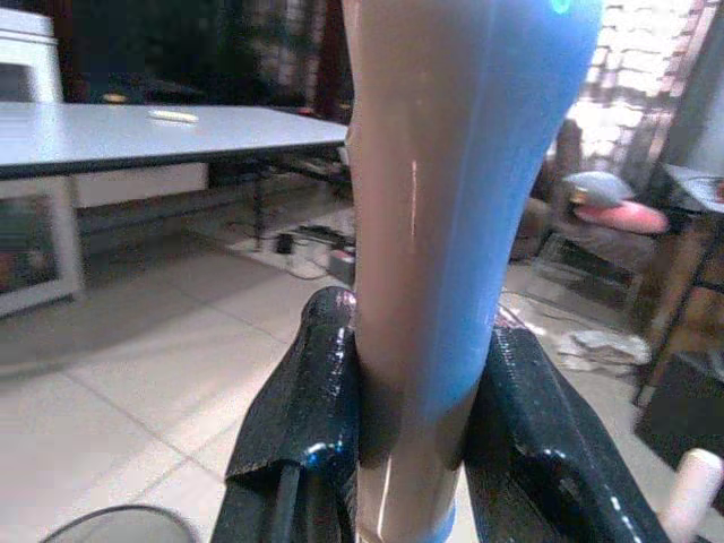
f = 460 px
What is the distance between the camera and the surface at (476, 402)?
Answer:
73 mm.
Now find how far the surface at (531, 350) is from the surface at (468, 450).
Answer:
20 mm.
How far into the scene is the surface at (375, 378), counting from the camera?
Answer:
67 mm.
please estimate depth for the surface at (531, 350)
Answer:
72 mm.
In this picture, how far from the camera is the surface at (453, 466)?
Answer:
79 mm.
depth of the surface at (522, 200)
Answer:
58 mm.
